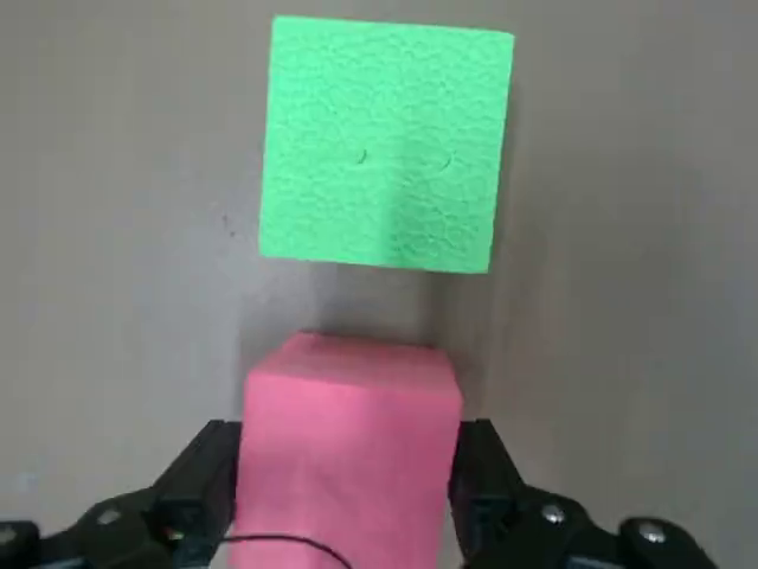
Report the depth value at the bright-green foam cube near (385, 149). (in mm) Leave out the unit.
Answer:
114
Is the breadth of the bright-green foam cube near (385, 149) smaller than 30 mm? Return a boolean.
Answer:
false
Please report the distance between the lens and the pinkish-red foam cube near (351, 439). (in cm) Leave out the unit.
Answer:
12.2
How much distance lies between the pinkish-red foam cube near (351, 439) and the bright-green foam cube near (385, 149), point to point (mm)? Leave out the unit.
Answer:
76
